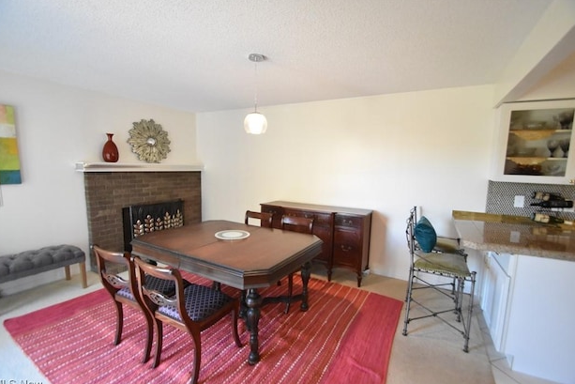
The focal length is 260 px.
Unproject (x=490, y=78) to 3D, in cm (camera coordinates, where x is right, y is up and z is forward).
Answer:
(200, 112, 258)

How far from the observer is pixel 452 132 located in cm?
294

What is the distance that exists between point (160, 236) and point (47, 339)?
44.2 inches

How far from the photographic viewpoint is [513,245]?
5.76 feet

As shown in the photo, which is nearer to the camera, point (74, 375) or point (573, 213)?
point (74, 375)

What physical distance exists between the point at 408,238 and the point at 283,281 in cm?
154

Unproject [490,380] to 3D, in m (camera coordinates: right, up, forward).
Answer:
(1.38, -1.28, 1.75)

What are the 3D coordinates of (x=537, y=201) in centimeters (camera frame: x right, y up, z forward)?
(248, -9, 257)

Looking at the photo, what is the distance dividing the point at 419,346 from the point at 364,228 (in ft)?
4.19

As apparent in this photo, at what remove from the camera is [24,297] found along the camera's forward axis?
275cm

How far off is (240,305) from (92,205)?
8.09 feet

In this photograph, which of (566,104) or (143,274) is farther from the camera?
(566,104)

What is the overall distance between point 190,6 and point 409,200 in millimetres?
2895

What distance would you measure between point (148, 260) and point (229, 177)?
7.66 feet

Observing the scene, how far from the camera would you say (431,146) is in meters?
3.04

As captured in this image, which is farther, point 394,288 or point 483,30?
point 394,288

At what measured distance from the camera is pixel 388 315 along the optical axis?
250 centimetres

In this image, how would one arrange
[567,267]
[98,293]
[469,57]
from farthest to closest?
[98,293] → [469,57] → [567,267]

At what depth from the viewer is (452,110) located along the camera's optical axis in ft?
9.57

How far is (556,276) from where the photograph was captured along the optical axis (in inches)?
66.7

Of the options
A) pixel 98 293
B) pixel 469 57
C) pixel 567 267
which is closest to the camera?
pixel 567 267

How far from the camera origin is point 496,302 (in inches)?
79.1

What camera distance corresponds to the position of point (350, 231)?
10.1 feet
